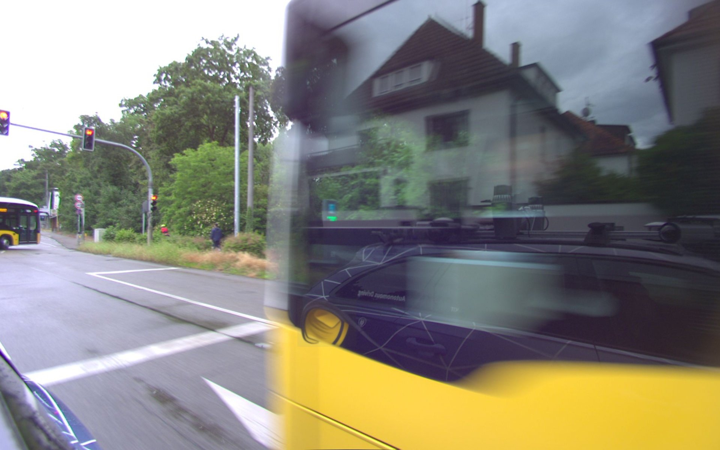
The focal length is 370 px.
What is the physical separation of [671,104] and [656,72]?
0.10 m

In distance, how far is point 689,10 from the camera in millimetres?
1050

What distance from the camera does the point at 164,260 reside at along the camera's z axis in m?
16.2

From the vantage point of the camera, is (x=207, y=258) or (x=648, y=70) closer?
(x=648, y=70)

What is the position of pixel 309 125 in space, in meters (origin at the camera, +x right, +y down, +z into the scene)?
(-0.19, -0.40, 1.56)

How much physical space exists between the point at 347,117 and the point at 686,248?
2.66 metres

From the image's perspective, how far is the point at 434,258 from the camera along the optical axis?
938 cm

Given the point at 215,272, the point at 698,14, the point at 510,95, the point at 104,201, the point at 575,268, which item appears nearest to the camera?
the point at 698,14

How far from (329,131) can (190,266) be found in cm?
1489

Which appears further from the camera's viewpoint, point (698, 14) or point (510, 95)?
point (510, 95)

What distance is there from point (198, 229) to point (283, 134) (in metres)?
26.5

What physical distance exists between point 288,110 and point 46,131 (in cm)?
1969

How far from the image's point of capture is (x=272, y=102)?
1379 millimetres

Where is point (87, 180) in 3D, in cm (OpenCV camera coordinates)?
(-3645, -570, 5117)

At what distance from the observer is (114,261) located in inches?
733

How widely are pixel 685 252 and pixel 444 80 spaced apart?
99.8 inches

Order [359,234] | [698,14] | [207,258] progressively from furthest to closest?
[359,234], [207,258], [698,14]

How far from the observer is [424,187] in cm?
1511

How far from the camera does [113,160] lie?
44813 millimetres

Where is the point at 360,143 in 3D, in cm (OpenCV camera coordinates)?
(2, -32, 154)

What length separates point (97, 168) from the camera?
155 feet

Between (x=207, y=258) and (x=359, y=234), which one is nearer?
(x=207, y=258)

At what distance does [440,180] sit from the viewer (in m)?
13.8
